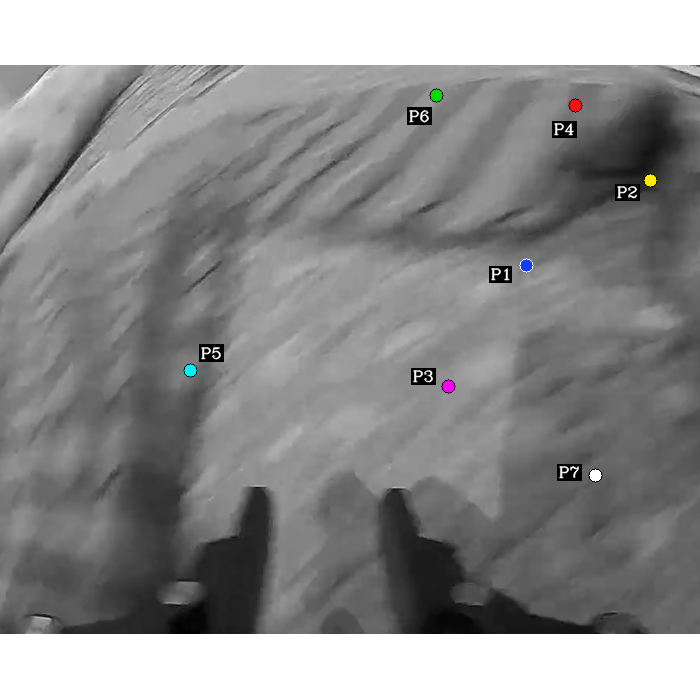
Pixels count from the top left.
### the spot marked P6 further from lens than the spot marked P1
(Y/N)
Y.

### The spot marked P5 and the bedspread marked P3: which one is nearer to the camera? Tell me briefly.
The nearer one is the bedspread marked P3.

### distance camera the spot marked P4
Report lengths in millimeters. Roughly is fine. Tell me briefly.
185 mm or so.

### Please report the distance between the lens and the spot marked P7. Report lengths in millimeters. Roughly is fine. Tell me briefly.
106 mm, roughly.

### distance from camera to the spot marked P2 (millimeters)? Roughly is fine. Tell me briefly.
Depth: 152 mm.

